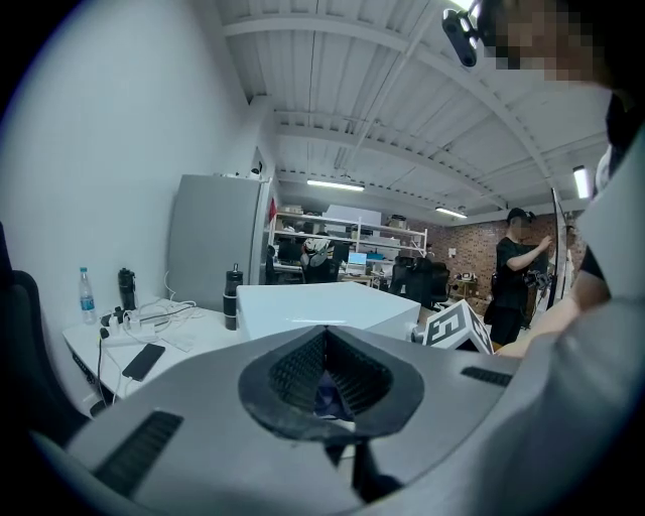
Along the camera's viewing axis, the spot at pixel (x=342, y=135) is 6.4 ft out.
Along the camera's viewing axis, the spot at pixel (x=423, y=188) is 10.6 ft out.
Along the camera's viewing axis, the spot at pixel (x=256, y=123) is 4.2 ft out.
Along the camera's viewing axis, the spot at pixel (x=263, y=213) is 2.6 ft out.
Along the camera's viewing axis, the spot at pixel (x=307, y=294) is 1.3 ft out.
